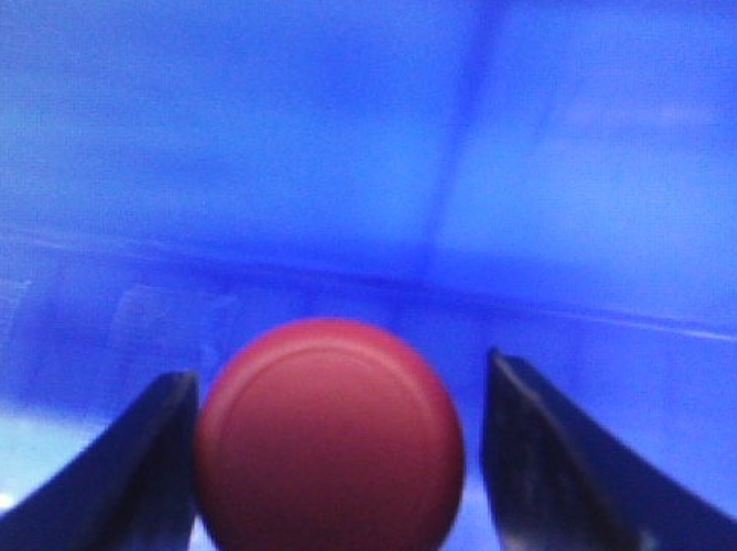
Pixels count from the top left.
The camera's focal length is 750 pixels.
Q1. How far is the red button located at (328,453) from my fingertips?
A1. 0.6 in.

